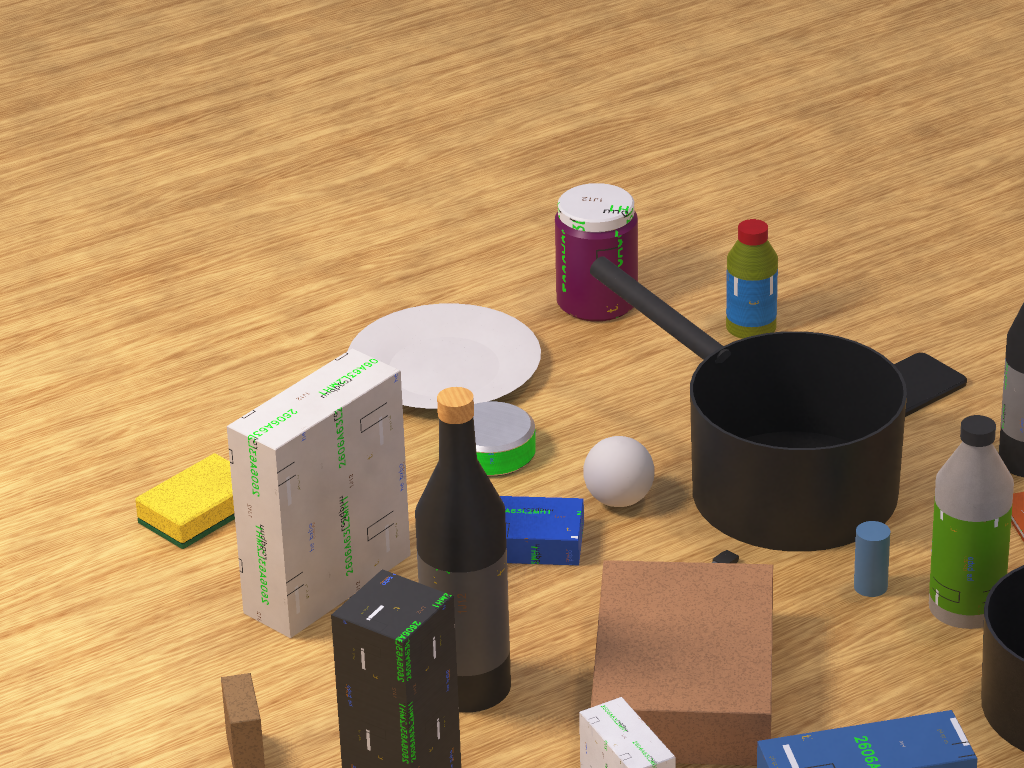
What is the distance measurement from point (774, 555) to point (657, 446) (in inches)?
8.14

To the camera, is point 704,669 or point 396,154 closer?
point 704,669

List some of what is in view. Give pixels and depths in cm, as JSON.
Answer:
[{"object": "cylinder", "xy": [871, 558], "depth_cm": 285.1}, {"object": "bottle", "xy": [751, 282], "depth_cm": 320.1}]

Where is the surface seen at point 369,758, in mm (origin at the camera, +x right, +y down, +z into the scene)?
(-115, 302, 2580)

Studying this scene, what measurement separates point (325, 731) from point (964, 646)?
566 mm

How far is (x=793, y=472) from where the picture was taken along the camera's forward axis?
2883 millimetres

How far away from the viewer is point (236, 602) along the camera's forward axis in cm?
289.1

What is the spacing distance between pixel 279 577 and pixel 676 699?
0.383 metres

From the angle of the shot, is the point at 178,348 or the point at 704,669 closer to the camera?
the point at 704,669

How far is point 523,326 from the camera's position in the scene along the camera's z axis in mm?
3236

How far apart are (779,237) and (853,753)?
3.185 feet

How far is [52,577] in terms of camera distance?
115.37 inches

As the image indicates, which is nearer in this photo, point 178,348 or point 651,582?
point 651,582

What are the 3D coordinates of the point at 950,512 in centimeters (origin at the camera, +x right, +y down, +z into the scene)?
(38.0, 11.1, 277.3)

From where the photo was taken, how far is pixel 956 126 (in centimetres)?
360.0

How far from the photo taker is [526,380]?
10.343ft

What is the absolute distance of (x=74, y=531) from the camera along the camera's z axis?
299.0 centimetres

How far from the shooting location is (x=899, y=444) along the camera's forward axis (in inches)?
115.79
